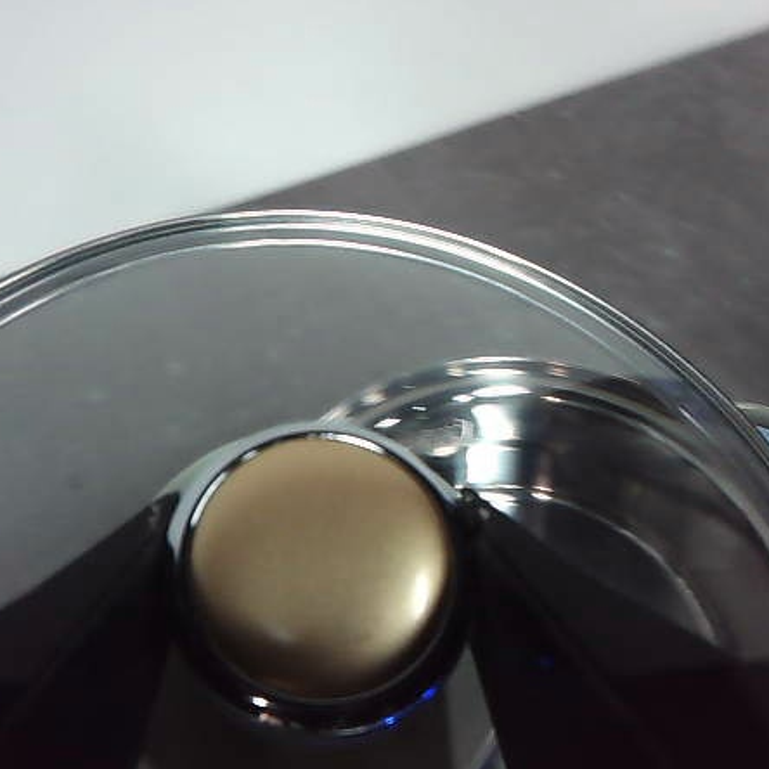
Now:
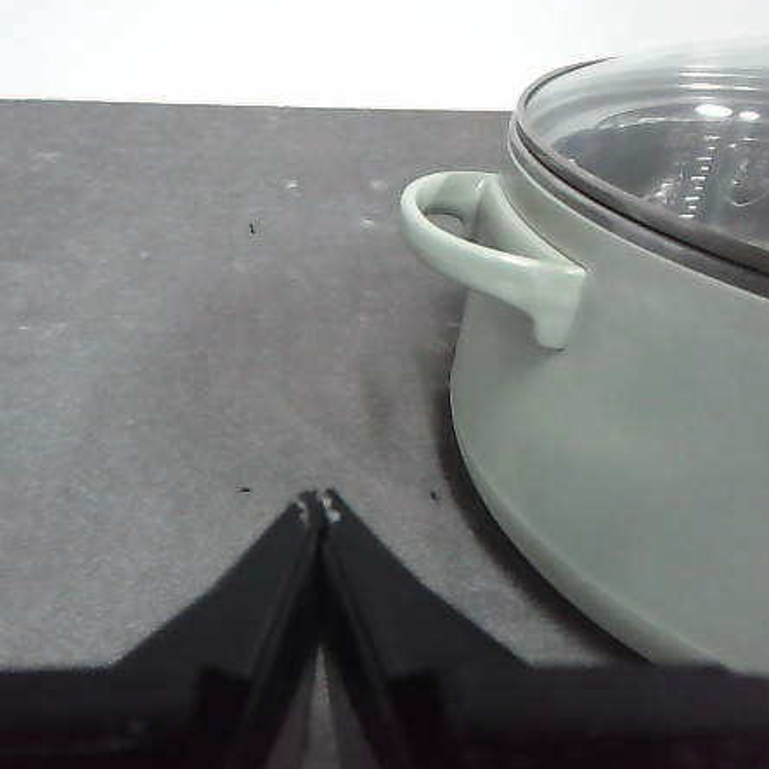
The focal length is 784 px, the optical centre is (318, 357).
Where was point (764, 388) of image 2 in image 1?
out of view
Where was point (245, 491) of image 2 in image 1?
out of view
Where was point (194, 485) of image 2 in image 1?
out of view
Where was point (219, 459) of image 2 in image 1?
out of view
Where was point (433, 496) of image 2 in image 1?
out of view
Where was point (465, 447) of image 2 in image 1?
out of view
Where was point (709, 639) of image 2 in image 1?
out of view
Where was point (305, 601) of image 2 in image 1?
on the gripper
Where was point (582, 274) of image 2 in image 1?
out of view
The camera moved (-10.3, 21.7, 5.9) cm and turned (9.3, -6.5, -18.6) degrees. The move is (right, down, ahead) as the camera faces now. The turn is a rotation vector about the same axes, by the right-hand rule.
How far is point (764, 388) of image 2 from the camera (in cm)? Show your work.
In image 1: out of view, so can't triangulate
Depth ≈ 17.7 cm
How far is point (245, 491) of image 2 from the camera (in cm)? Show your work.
In image 1: out of view, so can't triangulate
Depth ≈ 30.7 cm
